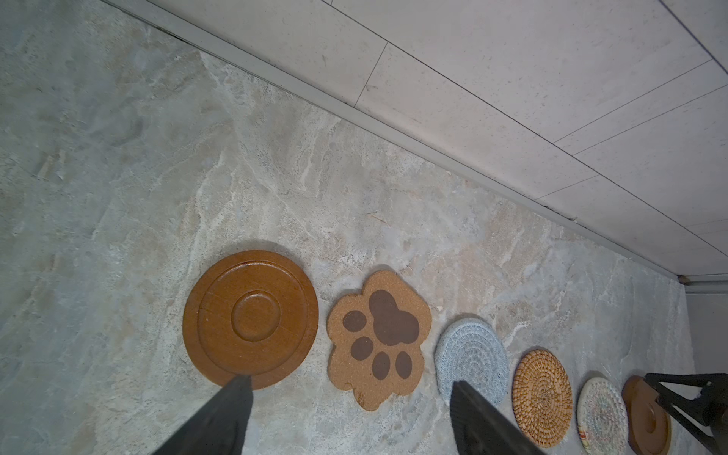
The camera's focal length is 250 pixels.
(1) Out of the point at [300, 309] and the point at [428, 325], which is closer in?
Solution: point at [300, 309]
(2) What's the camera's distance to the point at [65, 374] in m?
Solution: 0.179
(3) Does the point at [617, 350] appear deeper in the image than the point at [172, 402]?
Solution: yes
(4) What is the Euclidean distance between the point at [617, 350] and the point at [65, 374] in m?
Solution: 0.678
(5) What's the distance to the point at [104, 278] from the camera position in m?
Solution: 0.196
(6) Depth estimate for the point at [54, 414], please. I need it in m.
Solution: 0.174
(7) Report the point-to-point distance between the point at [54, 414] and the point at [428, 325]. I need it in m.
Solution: 0.310
